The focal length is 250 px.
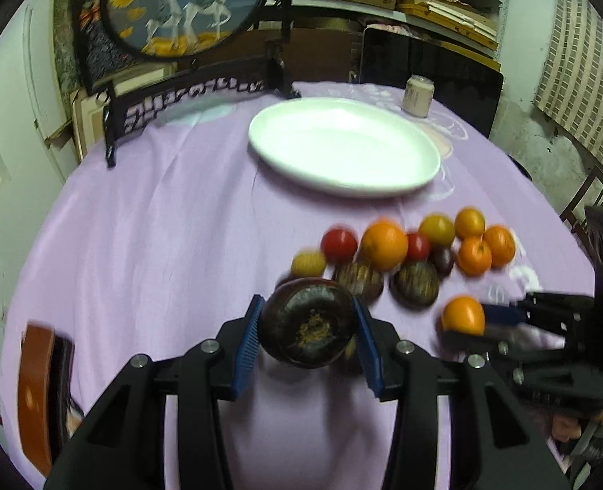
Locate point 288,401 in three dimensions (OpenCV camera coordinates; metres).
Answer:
(-0.009, 0.101, 0.134)

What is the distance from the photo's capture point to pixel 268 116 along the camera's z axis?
321 mm

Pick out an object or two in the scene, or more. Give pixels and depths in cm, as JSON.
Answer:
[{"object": "dark fruit", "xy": [309, 324], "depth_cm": 10.0}]

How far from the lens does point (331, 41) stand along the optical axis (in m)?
0.838

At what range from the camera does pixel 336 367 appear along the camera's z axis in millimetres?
151

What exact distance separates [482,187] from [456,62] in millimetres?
1524

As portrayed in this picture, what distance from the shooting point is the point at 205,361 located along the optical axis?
2.67 inches

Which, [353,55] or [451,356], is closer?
[451,356]

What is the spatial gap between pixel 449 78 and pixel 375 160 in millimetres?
1589

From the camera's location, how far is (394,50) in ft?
5.940

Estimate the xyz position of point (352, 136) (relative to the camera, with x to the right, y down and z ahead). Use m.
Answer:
(0.077, -0.164, 0.341)

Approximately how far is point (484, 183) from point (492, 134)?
1413mm

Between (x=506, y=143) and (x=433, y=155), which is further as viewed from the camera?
(x=506, y=143)

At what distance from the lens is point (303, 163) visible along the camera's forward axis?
0.283 metres

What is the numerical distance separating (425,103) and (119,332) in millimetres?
632

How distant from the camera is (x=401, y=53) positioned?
1725mm

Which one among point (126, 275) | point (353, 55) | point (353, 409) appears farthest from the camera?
point (353, 55)

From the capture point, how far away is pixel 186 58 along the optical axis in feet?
0.996
